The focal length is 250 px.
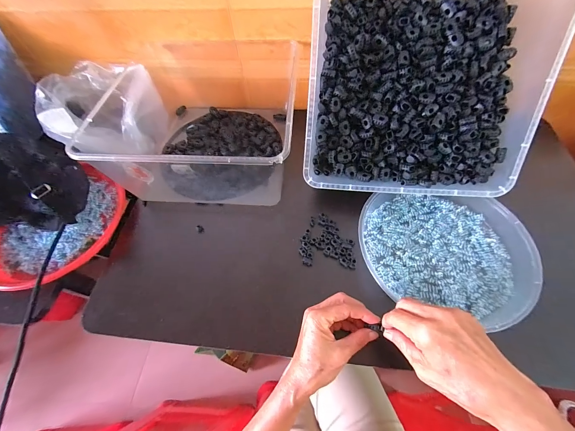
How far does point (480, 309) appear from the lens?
33.3 cm

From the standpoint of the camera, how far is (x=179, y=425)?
880mm

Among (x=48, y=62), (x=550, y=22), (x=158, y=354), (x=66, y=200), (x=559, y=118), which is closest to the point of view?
(x=550, y=22)

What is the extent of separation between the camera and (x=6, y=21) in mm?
486

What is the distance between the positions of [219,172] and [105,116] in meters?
0.385

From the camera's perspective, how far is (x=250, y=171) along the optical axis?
0.471 m

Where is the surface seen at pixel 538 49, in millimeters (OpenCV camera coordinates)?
(319, -211, 321)

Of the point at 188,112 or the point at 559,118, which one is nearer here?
the point at 188,112

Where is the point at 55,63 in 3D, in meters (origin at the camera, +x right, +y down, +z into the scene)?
(-0.513, -0.335, 0.557)

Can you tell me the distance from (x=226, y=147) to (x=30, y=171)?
0.314 m

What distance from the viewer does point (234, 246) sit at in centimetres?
56.7

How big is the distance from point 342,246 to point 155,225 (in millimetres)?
358

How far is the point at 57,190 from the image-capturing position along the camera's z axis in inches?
17.34

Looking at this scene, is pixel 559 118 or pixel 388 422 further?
pixel 559 118

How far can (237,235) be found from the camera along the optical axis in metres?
0.566

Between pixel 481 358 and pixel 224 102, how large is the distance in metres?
0.618

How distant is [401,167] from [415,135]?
0.157ft

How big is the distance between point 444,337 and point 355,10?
427mm

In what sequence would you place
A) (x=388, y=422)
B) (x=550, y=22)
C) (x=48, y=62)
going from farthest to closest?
(x=48, y=62) → (x=388, y=422) → (x=550, y=22)

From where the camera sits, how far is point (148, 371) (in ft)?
3.343

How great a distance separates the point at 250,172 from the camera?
47.2cm

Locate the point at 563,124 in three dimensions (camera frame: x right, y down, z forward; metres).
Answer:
(0.739, -0.244, 0.674)

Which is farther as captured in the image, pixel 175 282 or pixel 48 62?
pixel 48 62
